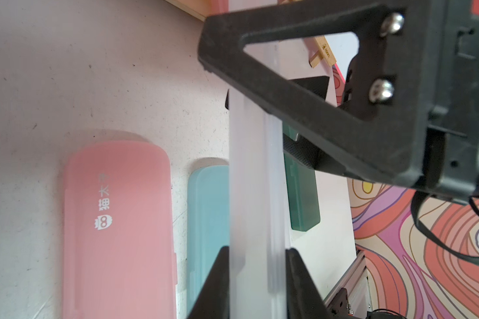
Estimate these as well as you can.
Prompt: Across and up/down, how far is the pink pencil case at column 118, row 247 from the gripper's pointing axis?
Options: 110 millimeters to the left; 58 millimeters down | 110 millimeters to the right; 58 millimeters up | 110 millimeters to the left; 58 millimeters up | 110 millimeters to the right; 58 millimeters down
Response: 110 millimeters to the left; 58 millimeters down

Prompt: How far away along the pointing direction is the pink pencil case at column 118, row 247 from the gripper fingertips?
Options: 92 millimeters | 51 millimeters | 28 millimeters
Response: 51 millimeters

